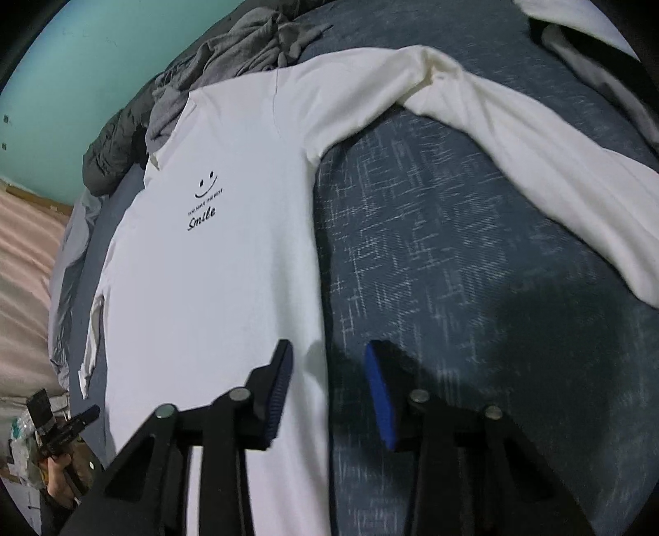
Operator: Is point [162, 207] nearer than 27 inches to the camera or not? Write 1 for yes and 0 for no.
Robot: 1
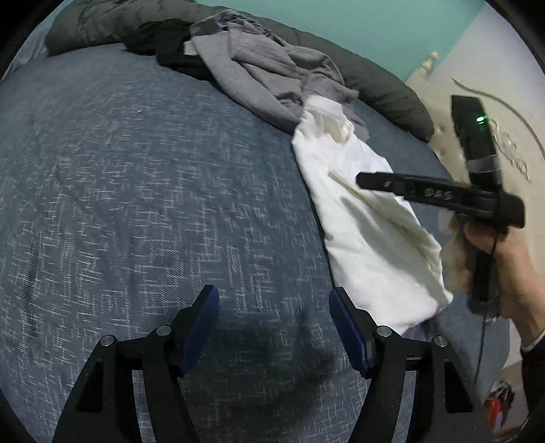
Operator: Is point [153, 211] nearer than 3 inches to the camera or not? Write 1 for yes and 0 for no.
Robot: 0
